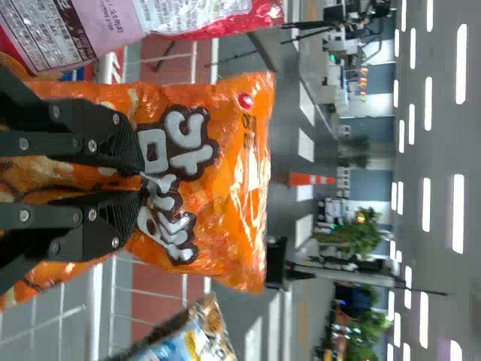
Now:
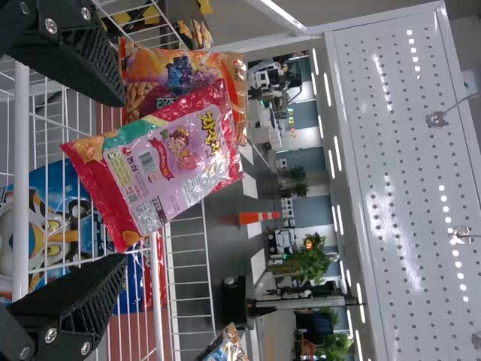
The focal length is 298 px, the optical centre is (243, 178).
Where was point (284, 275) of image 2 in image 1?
[329, 245]
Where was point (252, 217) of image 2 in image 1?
[303, 179]
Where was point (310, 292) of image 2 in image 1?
[355, 266]
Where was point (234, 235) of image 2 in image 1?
[283, 194]
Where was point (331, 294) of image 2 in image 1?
[379, 272]
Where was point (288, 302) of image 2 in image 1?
[330, 272]
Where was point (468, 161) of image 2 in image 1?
out of view
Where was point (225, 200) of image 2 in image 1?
[278, 156]
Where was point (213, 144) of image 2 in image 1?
out of view
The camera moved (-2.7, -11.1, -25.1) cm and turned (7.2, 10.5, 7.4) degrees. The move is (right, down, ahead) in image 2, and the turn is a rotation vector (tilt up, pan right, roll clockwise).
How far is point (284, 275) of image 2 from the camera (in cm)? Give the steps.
In image 1: (329, 245)
Lens distortion: small
Without the rotation = (329, 245) rotated by (-7.2, -10.5, -7.4) degrees = (284, 274)
Shift in y = 274 - 275 = -1 px, too small to triangulate
Depth by eye ≈ 549.0 cm
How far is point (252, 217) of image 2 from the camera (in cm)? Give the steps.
In image 1: (303, 179)
Lens distortion: small
Without the rotation = (303, 179) rotated by (-7.2, -10.5, -7.4) degrees = (250, 212)
Shift in y = 212 - 217 = -5 px, too small to triangulate
Depth by eye ≈ 468.4 cm
